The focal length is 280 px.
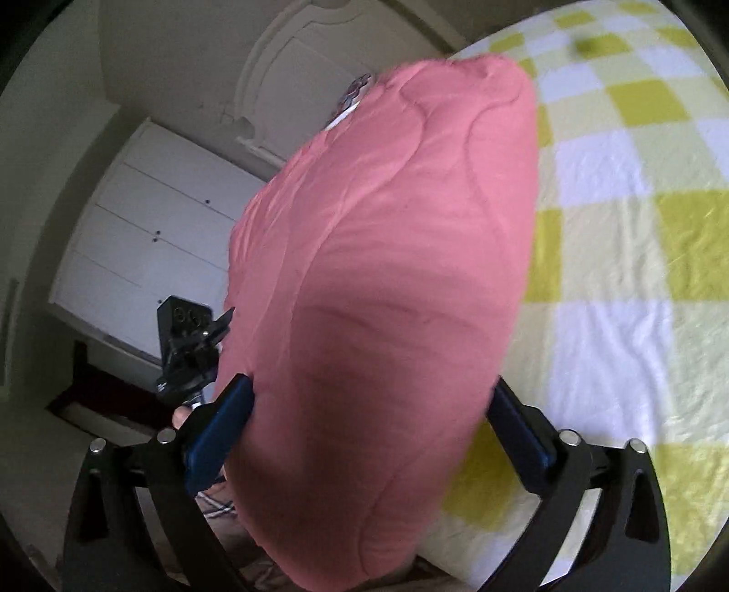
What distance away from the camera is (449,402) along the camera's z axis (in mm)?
87

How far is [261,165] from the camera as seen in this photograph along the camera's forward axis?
6.251 ft

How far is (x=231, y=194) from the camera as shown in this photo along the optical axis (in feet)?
6.28

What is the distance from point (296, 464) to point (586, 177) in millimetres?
184

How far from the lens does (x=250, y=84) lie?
1.11m

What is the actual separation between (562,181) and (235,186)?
2328mm

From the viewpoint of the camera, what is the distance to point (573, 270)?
0.312 ft

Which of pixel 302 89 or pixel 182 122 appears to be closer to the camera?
pixel 302 89

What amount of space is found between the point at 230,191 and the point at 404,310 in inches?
90.47

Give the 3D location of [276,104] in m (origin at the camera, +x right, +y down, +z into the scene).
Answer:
(-0.522, -1.136, 1.256)

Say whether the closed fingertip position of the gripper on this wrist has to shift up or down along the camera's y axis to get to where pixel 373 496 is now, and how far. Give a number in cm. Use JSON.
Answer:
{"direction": "down", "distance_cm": 2.9}

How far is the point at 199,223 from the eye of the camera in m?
1.77

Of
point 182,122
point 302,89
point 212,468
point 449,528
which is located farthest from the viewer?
point 182,122

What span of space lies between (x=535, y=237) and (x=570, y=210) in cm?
2.3

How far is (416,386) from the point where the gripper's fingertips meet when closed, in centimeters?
4.5

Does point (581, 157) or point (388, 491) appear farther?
point (581, 157)

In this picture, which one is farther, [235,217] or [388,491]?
[235,217]

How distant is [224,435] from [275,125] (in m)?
1.86

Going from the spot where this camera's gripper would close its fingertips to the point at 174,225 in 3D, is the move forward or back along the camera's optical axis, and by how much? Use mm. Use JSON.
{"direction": "forward", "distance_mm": 1515}

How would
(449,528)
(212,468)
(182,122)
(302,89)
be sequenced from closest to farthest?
(212,468), (449,528), (302,89), (182,122)

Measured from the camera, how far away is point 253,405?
0.362ft

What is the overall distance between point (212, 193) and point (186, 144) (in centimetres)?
51.7

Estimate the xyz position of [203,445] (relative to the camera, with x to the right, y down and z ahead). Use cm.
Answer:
(-5.2, 4.5, 7.0)

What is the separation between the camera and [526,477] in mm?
68

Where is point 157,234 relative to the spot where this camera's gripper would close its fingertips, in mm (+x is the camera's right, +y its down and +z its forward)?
(-1511, -526, 1432)

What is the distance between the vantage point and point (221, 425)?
8.4 centimetres

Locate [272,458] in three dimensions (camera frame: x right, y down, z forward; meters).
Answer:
(-0.039, 0.064, 0.098)
